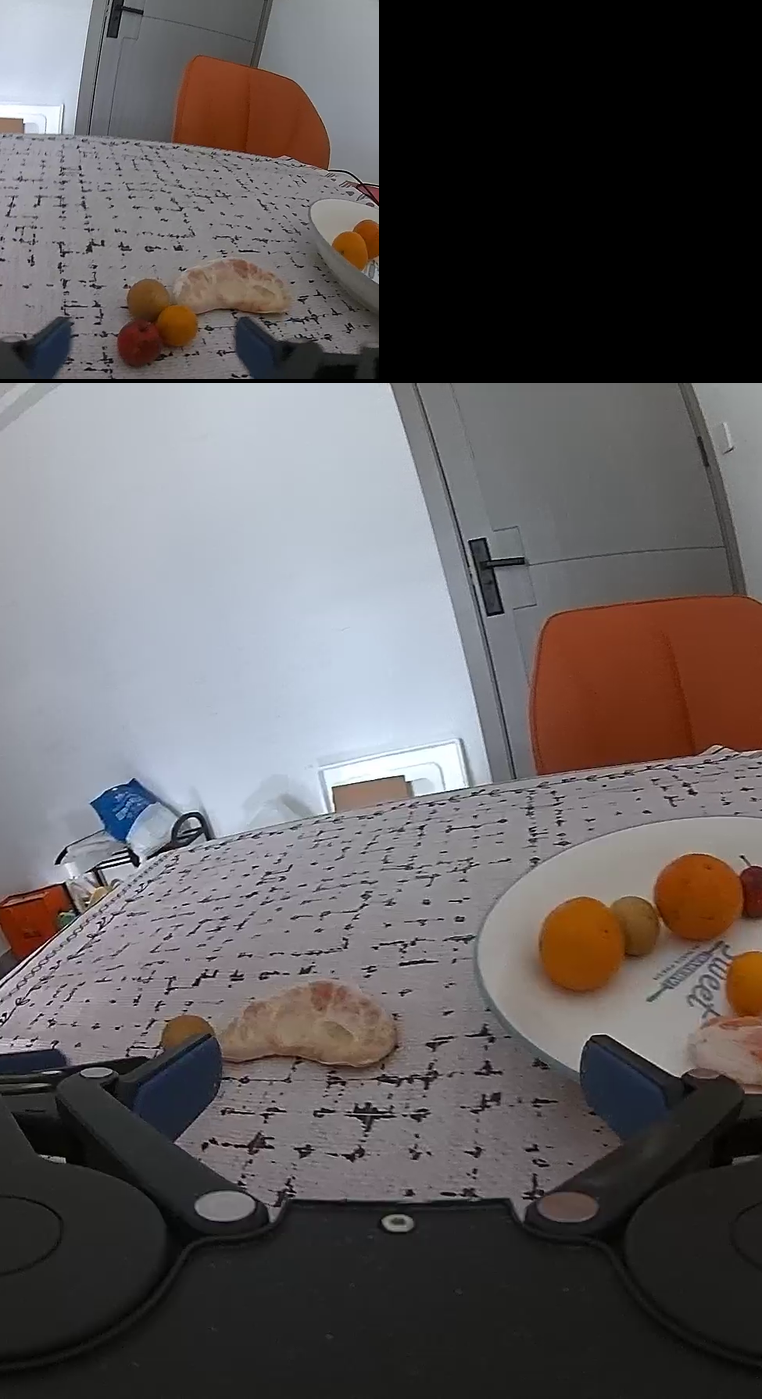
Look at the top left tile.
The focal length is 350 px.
Can you tell me which is farther away, the red fruit at (138, 342) or the table at (64, 207)? Tell me briefly.
=> That would be the table.
Is the red fruit at (138, 342)'s width under 5 cm? (yes/no)
=> Yes.
